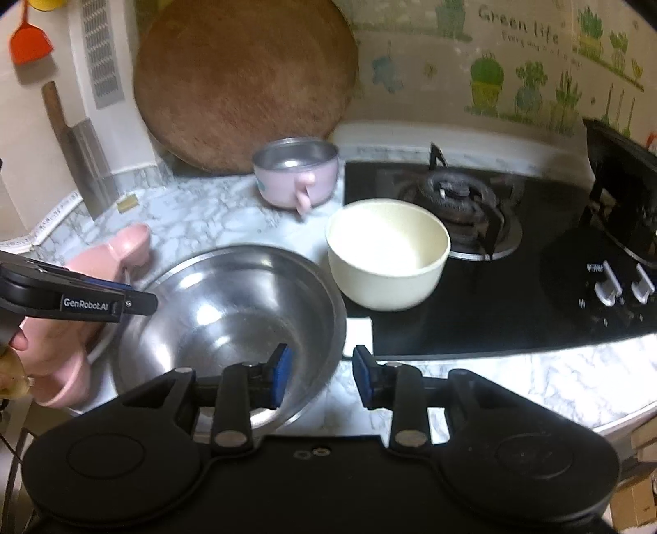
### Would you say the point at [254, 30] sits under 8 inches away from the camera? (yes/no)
No

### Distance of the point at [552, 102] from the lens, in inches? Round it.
18 inches

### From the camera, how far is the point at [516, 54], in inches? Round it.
16 inches

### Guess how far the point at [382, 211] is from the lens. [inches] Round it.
12 inches

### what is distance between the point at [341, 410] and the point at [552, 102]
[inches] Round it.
30 inches

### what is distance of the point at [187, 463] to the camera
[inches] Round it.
2 inches

